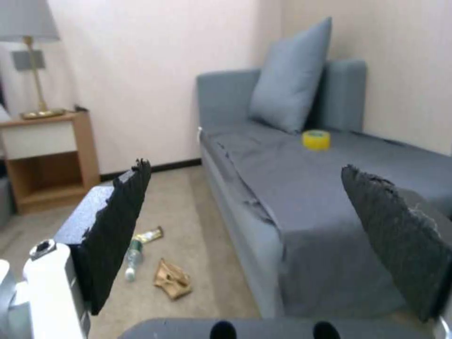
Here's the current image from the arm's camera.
> How long is the bag in actual size in inches? Return JSON.
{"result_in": 6}
